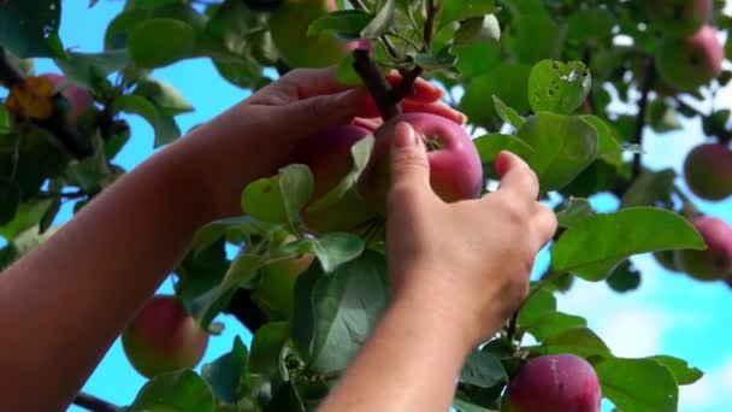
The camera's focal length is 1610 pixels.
For this image, determine the depth of the ripe red apple at <440, 156>. Use inches.
=> About 38.3 in.
For this image, determine the depth of the green leaf at <620, 240>. Use inches.
=> About 40.7 in.
The green leaf at <620, 240> length, in inches?
=> 3.6 in.
would the ripe red apple at <440, 156> be more than 1.5 in across
Answer yes or no.
=> Yes.
